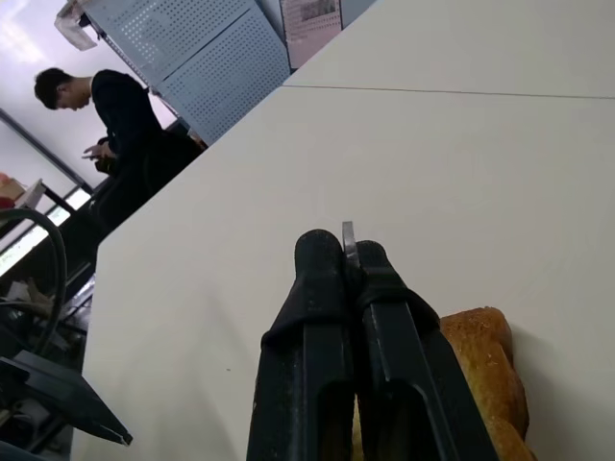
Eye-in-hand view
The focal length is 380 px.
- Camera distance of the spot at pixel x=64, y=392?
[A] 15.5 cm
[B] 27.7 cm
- A
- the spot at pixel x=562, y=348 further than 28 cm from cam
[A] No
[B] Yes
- A
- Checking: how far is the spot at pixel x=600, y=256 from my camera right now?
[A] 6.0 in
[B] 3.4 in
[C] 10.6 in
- A
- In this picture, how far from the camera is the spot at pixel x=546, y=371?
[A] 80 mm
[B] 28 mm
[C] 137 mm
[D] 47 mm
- C
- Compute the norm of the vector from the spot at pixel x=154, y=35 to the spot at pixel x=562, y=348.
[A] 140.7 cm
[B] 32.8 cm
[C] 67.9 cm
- A
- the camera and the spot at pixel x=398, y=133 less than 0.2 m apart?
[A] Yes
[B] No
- B
